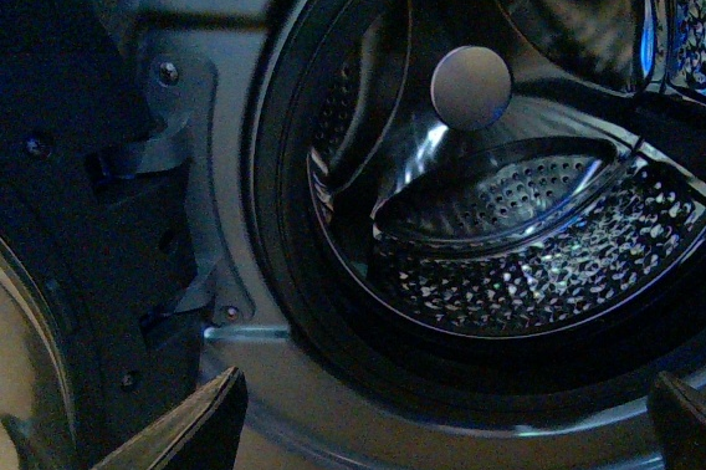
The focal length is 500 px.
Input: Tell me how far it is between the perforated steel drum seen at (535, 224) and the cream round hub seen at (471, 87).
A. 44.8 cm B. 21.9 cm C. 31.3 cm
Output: B
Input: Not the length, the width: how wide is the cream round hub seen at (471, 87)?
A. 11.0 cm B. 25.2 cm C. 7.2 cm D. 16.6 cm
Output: A
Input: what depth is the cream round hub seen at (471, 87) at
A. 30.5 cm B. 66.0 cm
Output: B
